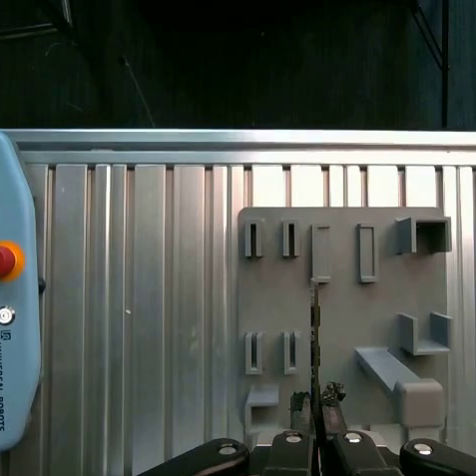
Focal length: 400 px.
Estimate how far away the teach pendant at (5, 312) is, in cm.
36.7
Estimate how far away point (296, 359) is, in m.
0.37
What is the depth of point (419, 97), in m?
1.28
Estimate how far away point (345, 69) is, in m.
1.28
